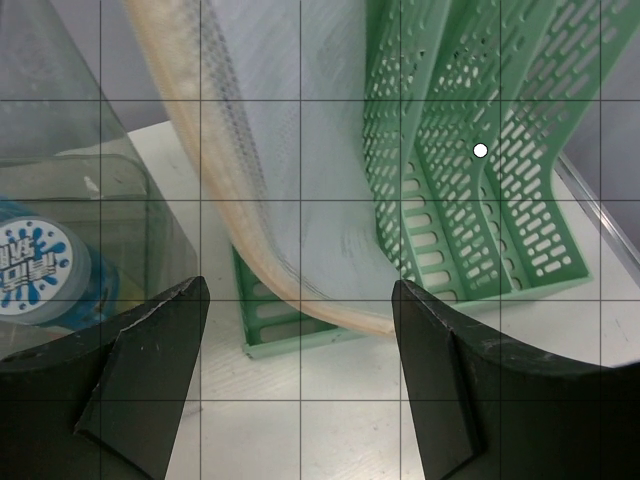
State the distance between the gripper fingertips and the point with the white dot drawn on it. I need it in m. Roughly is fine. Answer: Something like 0.29 m.
